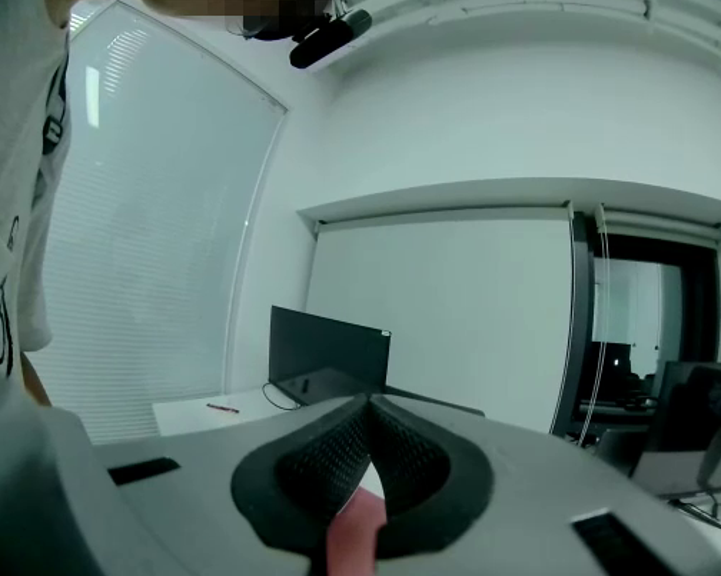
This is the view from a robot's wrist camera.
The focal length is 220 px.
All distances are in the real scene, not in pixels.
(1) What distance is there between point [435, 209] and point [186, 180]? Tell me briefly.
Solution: Straight-line distance, point [435, 209] to point [186, 180]: 118.9cm.
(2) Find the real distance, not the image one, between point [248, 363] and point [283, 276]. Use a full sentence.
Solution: The estimated distance from point [283, 276] to point [248, 363] is 54.5cm.
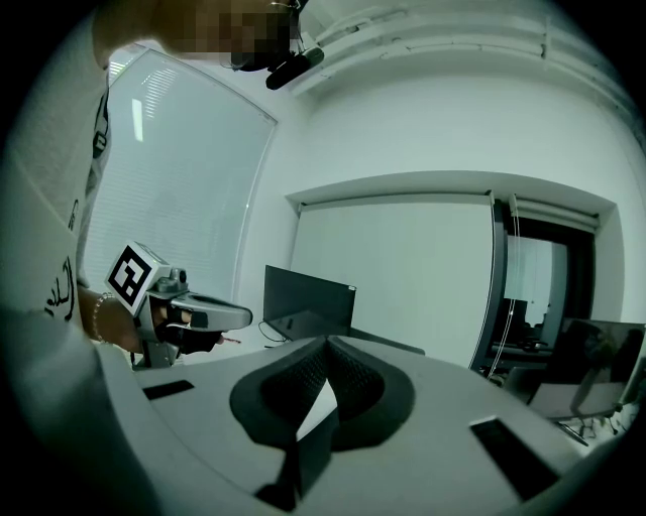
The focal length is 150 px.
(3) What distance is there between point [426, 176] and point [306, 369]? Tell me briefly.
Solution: Straight-line distance, point [426, 176] to point [306, 369]: 91.1cm.
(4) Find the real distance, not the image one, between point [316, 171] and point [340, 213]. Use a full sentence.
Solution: The estimated distance from point [340, 213] to point [316, 171] is 37.6cm.
